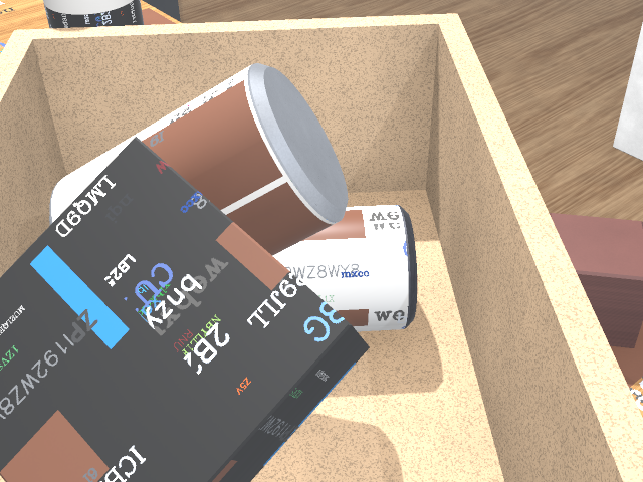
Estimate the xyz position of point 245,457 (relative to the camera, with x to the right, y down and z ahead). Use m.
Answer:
(-0.023, 0.067, 0.252)

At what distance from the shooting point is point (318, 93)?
1.636ft

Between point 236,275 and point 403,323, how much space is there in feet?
0.569

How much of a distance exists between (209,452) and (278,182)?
0.358 ft

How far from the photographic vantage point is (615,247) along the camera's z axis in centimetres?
42.3

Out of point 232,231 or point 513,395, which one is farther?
point 513,395

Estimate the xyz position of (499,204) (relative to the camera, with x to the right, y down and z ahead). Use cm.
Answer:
(7.7, -1.6, 35.4)

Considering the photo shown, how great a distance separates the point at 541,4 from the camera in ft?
8.927

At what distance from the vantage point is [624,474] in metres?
0.233

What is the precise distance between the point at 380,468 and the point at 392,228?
4.56 inches

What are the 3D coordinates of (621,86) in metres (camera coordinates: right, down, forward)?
(0.830, -0.427, 2.268)

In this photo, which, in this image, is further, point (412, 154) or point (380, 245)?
point (412, 154)

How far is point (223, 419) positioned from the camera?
0.812 feet

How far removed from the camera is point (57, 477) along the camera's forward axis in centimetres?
25.3

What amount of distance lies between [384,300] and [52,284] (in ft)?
0.583

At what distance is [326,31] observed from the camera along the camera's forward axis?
0.474 m

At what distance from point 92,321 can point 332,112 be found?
274 mm

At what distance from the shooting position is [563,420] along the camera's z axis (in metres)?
0.282

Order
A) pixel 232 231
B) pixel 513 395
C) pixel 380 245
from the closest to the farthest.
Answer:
pixel 232 231 → pixel 513 395 → pixel 380 245

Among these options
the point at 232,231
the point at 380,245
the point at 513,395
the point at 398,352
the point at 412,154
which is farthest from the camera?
the point at 412,154

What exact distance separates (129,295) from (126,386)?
0.030 meters

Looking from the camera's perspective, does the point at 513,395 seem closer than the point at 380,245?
Yes

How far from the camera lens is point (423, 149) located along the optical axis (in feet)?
1.731
